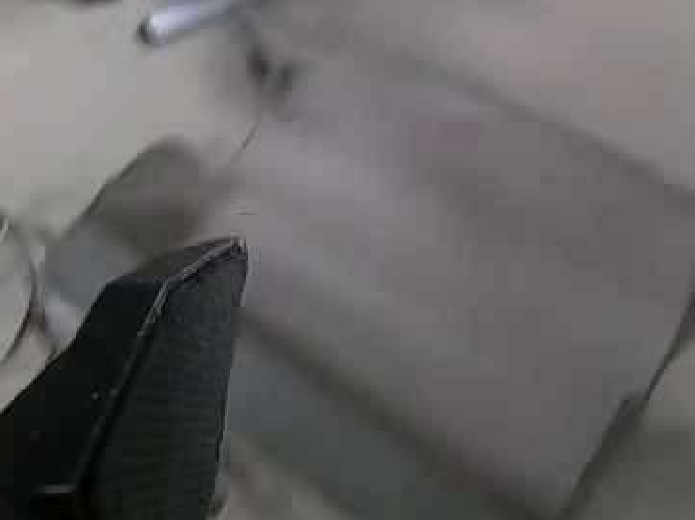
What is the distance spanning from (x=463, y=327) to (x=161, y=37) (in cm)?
17.0

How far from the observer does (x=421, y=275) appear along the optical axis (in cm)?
22.1

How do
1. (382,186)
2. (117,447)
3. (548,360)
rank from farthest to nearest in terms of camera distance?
(382,186), (548,360), (117,447)

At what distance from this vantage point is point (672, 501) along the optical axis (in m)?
0.18

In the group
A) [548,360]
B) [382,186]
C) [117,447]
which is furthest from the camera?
[382,186]

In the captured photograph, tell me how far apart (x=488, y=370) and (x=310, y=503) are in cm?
5.6

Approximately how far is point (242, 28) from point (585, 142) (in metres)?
0.14

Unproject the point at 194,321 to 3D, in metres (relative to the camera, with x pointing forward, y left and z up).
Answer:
(0.084, 0.016, -0.007)

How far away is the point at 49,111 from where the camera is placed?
0.965ft

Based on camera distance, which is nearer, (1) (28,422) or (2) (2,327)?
(1) (28,422)

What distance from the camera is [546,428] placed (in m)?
0.19

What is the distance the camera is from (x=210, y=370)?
89 mm

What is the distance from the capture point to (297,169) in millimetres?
252

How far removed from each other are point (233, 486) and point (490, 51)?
6.52 inches

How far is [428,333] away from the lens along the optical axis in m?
0.21

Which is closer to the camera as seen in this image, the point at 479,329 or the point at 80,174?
the point at 479,329

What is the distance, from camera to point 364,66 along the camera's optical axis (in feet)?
0.89

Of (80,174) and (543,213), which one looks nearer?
(543,213)

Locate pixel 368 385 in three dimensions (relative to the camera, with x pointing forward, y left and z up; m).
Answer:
(0.207, -0.006, -0.033)

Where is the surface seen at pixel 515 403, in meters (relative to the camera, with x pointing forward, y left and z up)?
(0.195, -0.043, -0.037)

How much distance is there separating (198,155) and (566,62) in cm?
13.0

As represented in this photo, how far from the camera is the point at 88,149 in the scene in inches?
10.96

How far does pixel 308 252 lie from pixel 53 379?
16.6 centimetres
